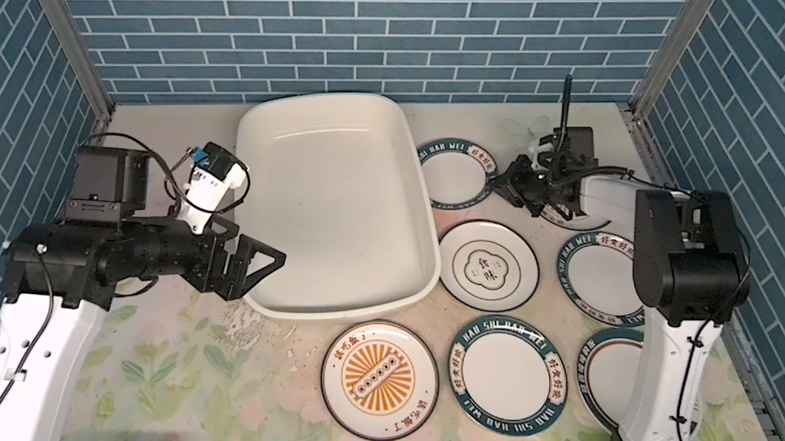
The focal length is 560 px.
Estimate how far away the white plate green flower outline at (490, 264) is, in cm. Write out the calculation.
True size ~ 17.8 cm
Opposite edges: (438, 264), (541, 264)
Size in the image = 541 - 438 = 103 px
Depth = focal length * true size / size in the image = 560 * 17.8 / 103 = 96.8 cm
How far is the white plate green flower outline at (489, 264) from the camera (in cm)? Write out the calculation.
True size ~ 17.3 cm
Opposite edges: (489, 217), (489, 311)
Size in the image = 311 - 217 = 94 px
Depth = focal length * true size / size in the image = 560 * 17.3 / 94 = 103.1 cm
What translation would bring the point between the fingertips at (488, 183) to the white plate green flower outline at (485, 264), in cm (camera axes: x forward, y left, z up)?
-8.3, 2.4, -13.8
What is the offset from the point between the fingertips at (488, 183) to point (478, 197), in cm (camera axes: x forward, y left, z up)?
-2.2, 2.4, -2.6
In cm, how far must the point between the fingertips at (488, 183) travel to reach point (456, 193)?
6.3
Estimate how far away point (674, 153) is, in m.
1.166
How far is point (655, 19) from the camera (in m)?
1.110
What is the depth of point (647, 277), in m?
0.598
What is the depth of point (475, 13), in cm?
108.9
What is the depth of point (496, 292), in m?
0.953
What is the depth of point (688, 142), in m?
1.118
